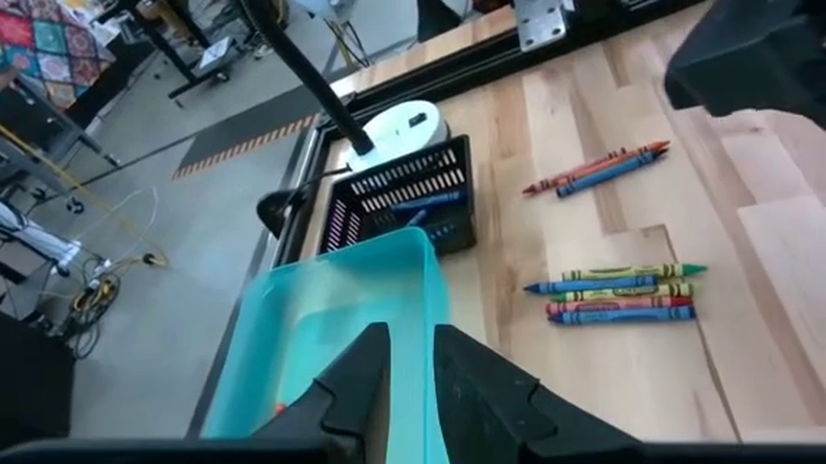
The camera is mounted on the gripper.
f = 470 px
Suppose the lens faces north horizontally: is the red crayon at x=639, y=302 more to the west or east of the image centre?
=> east
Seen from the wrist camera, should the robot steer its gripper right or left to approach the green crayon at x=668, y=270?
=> right
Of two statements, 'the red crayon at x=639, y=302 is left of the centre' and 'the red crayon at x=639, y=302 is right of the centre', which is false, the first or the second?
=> the first
